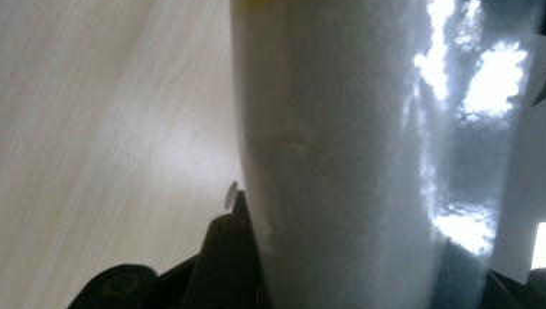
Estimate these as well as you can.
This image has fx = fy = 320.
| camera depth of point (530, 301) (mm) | 61 |
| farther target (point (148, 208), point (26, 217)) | point (148, 208) |
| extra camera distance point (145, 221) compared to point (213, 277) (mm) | 242 |
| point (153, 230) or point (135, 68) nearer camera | point (135, 68) |
